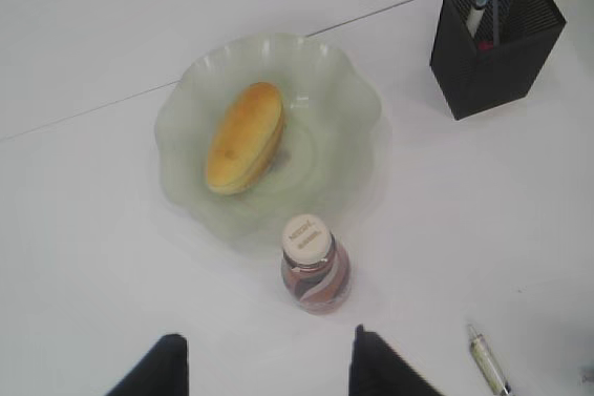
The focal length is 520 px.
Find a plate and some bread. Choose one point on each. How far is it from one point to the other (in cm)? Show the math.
Plate: pixel (343, 178), depth ≈ 49.2 cm
Bread: pixel (244, 137), depth ≈ 48.1 cm
Offset in the image plane ≈ 10.2 cm
Depth offset = 49.2 - 48.1 = 1.1 cm
Straight-line distance = √(offset in the image plane² + depth offset²) = √(10.2² + 1.1²) = 10.3 cm
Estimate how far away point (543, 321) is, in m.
0.45
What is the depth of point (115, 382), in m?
0.50
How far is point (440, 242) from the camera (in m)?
0.48
